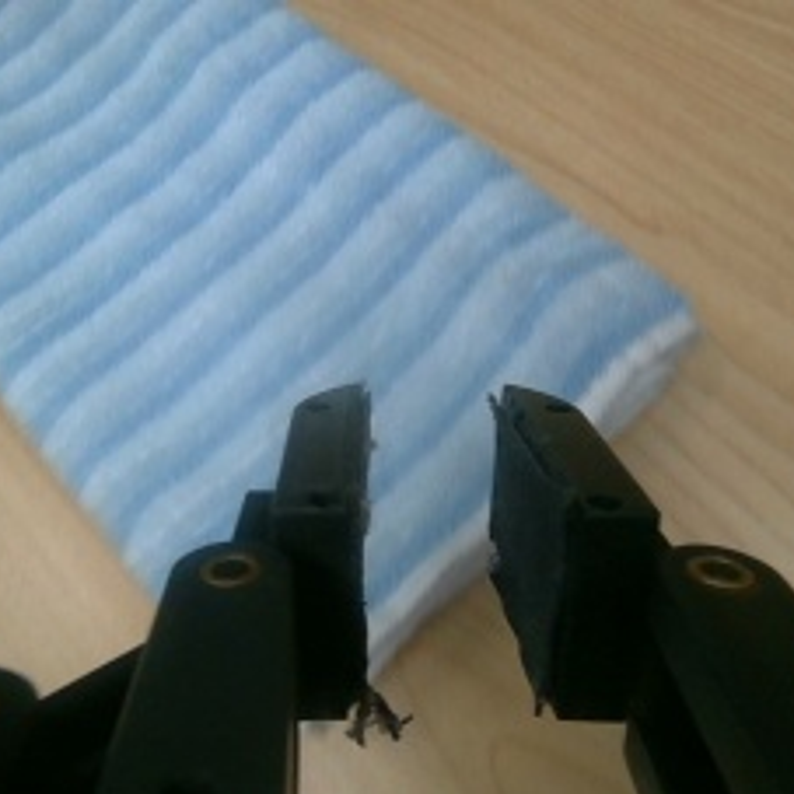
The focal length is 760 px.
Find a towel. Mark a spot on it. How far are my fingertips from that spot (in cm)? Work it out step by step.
Where the fingertips would meet: pixel (415, 463), depth ≈ 11.2 cm
Towel: pixel (201, 236), depth ≈ 22.6 cm
Ahead = object depth - fingertip depth = 22.6 - 11.2 = 11.4 cm
Right of the fingertips ≈ -5.5 cm
Down from the fingertips ≈ -6.1 cm
Straight-line distance = sqrt(ahead^2 + right^2 + down^2) = sqrt(11.4^2 + (-5.5)^2 + (-6.1)^2) = 14.1 cm
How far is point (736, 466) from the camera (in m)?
0.186
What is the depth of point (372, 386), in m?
0.199
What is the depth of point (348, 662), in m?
0.080
